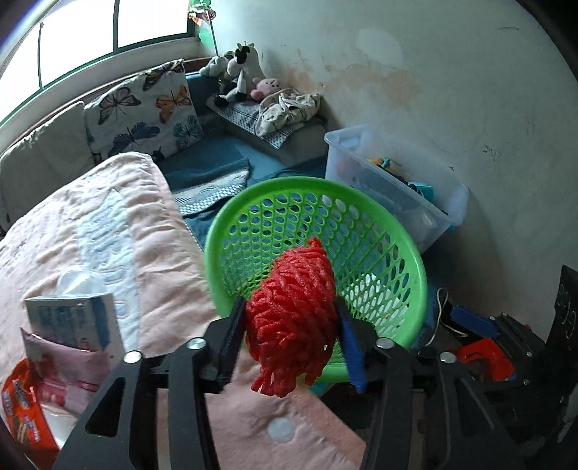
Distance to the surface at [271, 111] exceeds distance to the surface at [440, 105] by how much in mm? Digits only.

302

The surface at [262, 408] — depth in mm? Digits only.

142

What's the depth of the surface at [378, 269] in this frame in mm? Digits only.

331

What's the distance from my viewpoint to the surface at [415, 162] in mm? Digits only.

674

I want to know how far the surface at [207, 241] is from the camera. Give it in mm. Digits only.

222

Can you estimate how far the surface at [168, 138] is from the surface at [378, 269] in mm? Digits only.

1044

